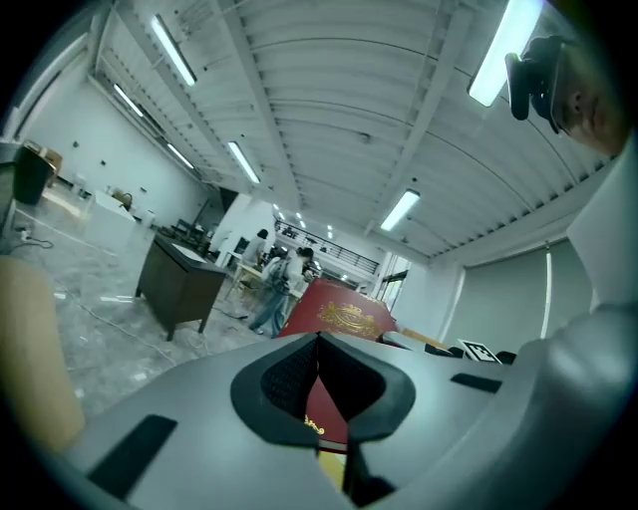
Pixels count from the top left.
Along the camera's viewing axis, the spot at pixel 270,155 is 265.2 cm out.
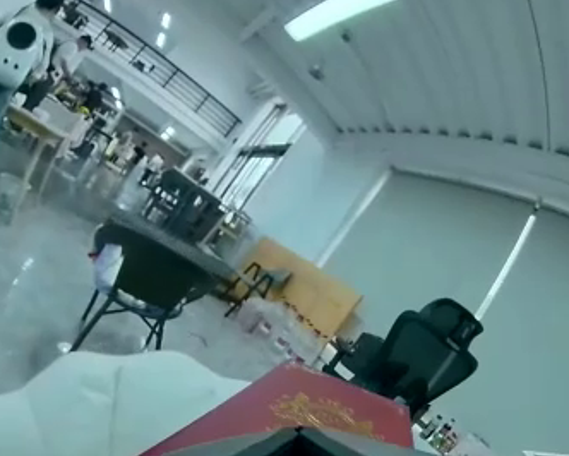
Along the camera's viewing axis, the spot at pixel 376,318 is 218.0 cm out.
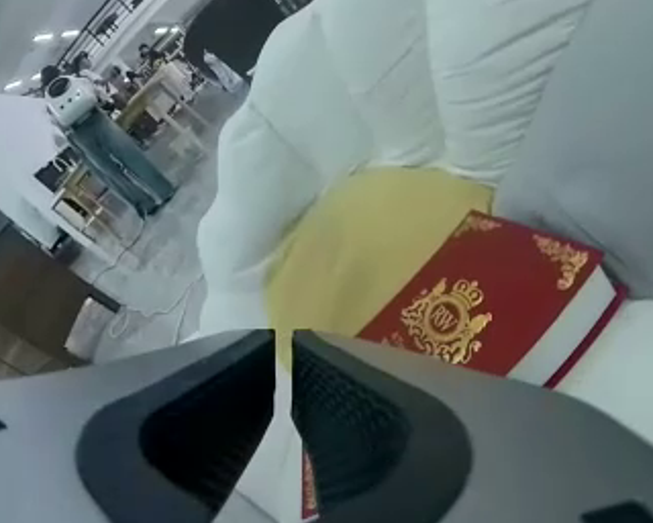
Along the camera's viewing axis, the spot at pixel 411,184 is 43.5 cm out.
